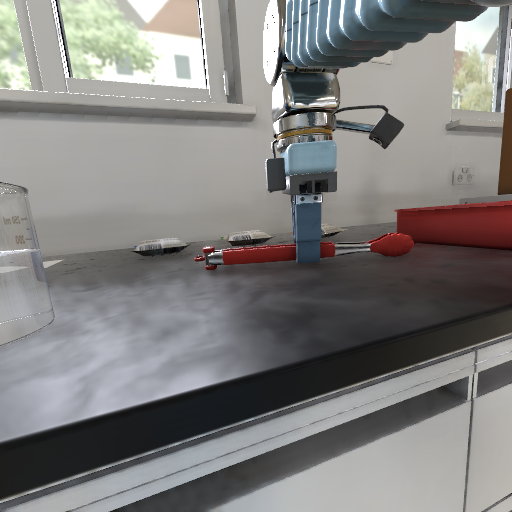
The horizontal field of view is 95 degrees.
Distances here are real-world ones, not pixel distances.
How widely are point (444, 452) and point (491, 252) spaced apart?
0.239 m

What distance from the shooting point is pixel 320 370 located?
10.5 centimetres

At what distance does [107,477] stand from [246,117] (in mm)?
887

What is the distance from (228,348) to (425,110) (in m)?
1.390

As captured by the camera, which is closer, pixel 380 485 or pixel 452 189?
pixel 380 485

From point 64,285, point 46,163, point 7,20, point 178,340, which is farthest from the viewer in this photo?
point 7,20

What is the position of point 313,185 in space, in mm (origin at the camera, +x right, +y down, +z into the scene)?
(59, -72, 240)

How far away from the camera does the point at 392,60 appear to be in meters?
0.960

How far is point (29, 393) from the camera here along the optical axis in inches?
3.77

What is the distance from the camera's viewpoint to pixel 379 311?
0.483 feet

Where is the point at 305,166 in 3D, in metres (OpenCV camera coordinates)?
(0.049, -0.089, 0.234)

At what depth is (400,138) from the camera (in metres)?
1.025

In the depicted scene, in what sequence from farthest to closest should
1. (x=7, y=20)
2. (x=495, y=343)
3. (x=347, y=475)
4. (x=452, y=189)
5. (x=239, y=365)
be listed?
(x=7, y=20)
(x=452, y=189)
(x=495, y=343)
(x=347, y=475)
(x=239, y=365)

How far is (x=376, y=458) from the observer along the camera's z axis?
15.9 cm

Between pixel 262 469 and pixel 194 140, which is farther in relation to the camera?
pixel 194 140

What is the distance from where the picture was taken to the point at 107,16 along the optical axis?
6.771 feet

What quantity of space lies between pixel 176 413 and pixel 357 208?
1062 millimetres

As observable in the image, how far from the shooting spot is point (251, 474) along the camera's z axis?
0.466 ft

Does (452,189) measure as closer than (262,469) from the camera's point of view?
No

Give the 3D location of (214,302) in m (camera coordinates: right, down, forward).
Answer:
(-0.033, 0.037, 0.187)

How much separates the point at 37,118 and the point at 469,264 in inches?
39.57

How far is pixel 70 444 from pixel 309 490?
5.60 inches

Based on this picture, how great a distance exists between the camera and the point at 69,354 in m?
0.124
